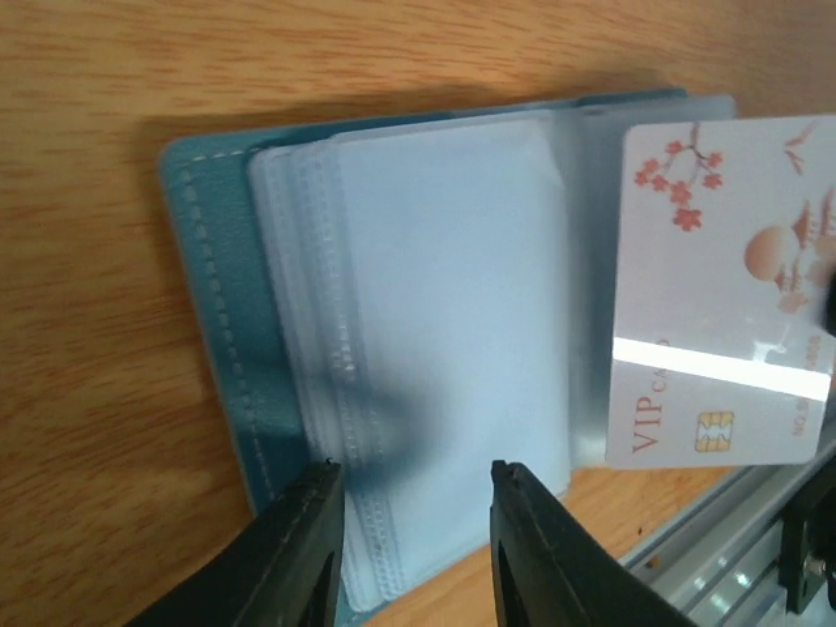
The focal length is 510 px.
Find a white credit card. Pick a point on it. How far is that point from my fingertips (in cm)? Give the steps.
Where the fingertips would meet: at (417, 490), depth ≈ 9.5 cm
White credit card: at (719, 288), depth ≈ 11.7 cm
Forward = object depth - fingertip depth = 11.7 - 9.5 = 2.2 cm
Right of the fingertips ≈ 7.0 cm
Down from the fingertips ≈ -3.9 cm
Distance = √(forward² + right² + down²) = √(2.2² + 7.0² + (-3.9)²) = 8.3 cm
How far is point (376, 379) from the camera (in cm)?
9.5
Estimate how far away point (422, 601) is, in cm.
12.7
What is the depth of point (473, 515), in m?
0.115
